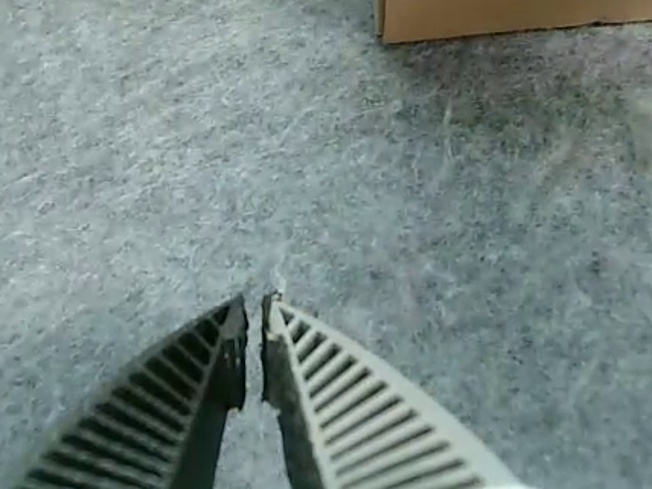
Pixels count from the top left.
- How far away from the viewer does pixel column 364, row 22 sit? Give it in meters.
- 0.219 meters
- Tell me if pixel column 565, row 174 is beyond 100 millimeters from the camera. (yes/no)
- yes
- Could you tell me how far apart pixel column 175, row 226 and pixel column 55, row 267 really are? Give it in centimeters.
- 3.5 centimeters
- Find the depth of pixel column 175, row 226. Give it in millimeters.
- 193 millimeters
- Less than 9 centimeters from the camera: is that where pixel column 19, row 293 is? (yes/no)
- no
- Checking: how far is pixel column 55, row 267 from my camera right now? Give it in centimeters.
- 19.0 centimeters
